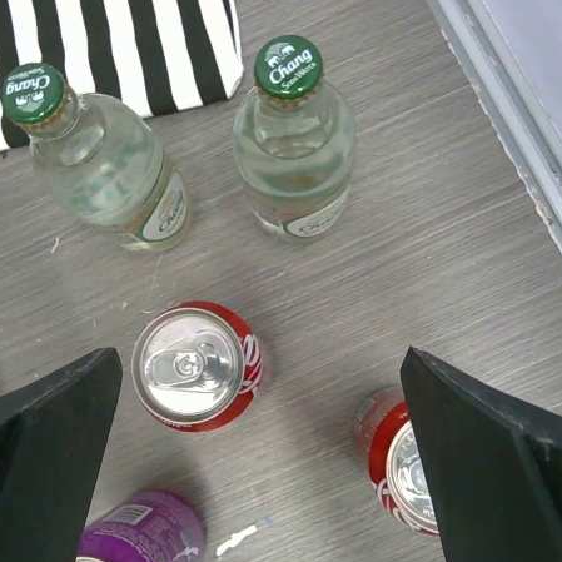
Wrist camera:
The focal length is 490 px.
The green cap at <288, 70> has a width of 2.6 cm.
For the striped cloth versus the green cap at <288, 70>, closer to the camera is the green cap.
